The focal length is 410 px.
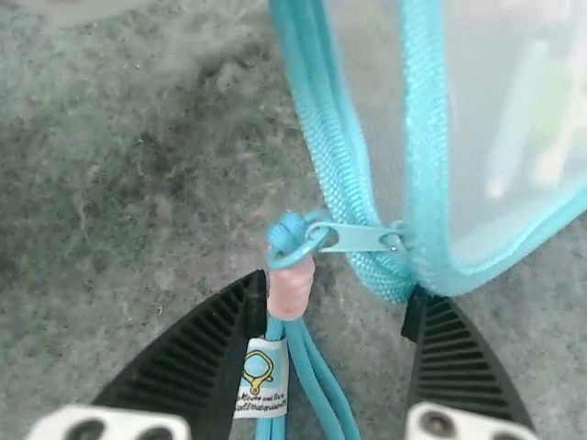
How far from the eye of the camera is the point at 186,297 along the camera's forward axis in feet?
0.506

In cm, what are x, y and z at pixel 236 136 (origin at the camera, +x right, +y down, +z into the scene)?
(-2.6, -3.3, 16.4)

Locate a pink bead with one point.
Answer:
(289, 285)

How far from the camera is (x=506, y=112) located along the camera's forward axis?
0.173 meters

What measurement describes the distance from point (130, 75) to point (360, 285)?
0.121 meters

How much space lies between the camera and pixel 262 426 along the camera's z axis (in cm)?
15.0

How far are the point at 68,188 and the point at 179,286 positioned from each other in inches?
2.08

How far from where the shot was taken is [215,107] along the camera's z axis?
0.535ft

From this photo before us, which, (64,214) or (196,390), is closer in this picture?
(196,390)

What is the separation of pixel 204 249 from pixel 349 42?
0.350ft

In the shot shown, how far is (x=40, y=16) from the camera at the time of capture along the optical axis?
152mm

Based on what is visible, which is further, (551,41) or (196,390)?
(551,41)

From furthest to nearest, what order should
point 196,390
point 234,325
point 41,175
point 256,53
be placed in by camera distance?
point 256,53 > point 41,175 > point 234,325 > point 196,390

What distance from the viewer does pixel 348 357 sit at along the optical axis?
0.543ft

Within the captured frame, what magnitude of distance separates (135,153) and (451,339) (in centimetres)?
12.5

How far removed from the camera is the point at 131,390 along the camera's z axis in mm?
80

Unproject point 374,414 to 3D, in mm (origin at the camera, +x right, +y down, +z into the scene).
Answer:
(29, 78, 166)

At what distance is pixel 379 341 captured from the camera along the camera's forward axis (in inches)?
6.65
